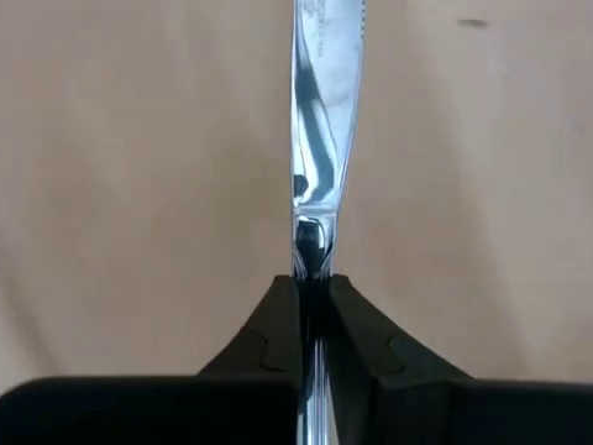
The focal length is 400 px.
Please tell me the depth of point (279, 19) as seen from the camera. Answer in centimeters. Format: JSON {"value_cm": 15.5}
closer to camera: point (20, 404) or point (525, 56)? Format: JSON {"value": "point (20, 404)"}
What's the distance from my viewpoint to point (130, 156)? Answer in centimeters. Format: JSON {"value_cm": 15.3}
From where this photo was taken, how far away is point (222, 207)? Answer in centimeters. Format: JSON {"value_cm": 15.9}
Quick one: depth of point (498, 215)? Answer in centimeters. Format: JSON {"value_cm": 17.2}
